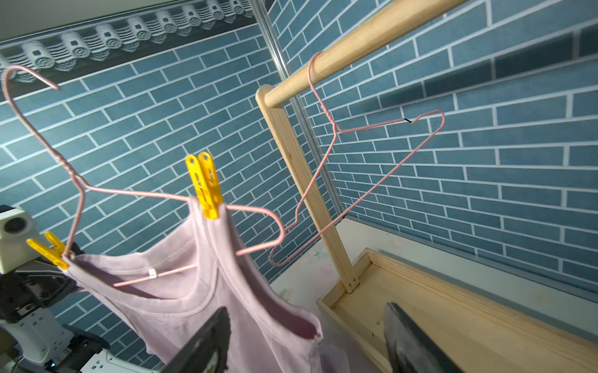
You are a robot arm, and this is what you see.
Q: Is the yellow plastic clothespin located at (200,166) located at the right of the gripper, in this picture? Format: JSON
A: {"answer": false}
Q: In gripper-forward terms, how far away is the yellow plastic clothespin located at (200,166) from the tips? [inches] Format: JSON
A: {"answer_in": 4.3}
